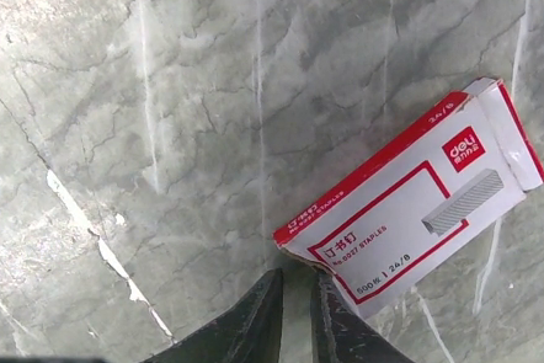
> Please estimate how far the box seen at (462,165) lies ahead of the gripper tips along its pointing axis. Round it.
Around 0.02m to go.
> The gripper must shift which way to line up with the box, left or right?
Right.
